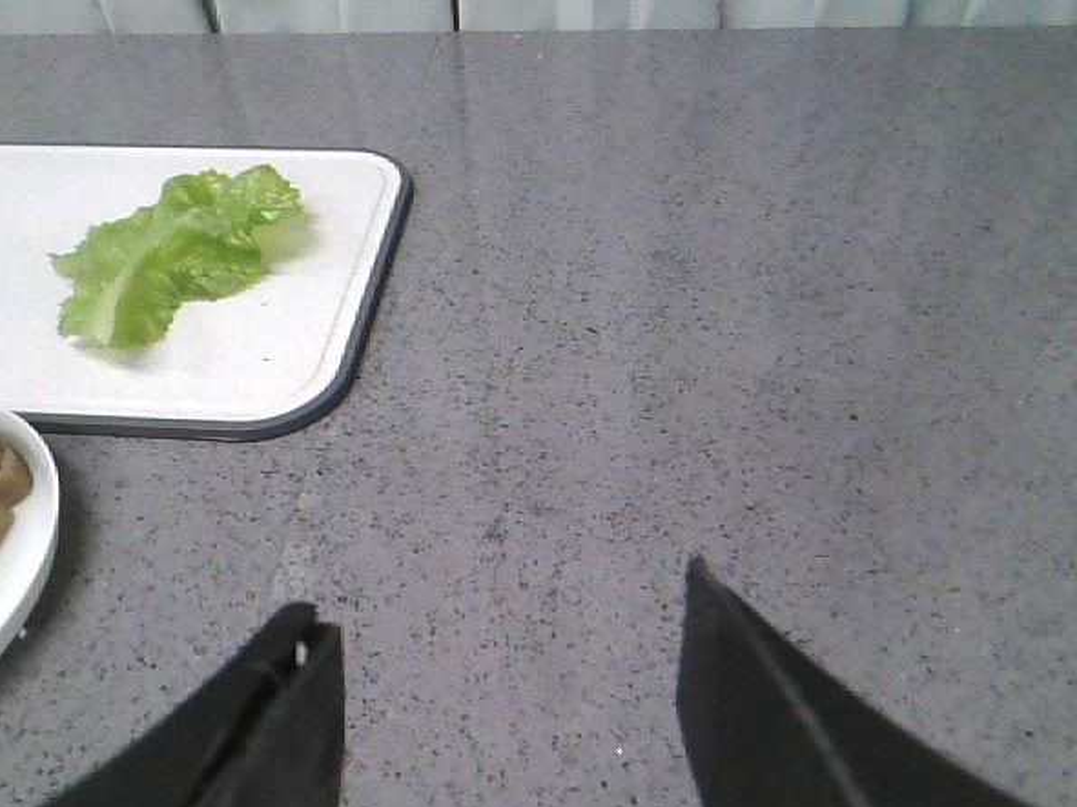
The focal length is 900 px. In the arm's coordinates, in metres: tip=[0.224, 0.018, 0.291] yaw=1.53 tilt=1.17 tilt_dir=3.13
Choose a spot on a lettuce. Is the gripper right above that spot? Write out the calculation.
Lettuce: at (175, 255)
Going straight down, the gripper lands: below the image
Error right in the image ≈ -0.179 m
Error up in the image ≈ 0.338 m
Image right, in the arm's axes = (cos(yaw), sin(yaw)) = (cos(1.53), sin(1.53)) = (0.041, 0.999)
Image up, in the arm's axes = (-sin(yaw), cos(yaw)) = (-0.999, 0.041)
Move = error right × image right + error up × image up = -0.179 × (0.041, 0.999) + 0.338 × (-0.999, 0.041) = (-0.345, -0.165) m
New position = tip + move = (0.224, 0.018) + (-0.345, -0.165) = (-0.121, -0.147) m
Length of the move = √((-0.345)² + (-0.165)²) = 0.382 m
Lined up (within 0.02 m)? 0.382 ≥ 0.02, so no
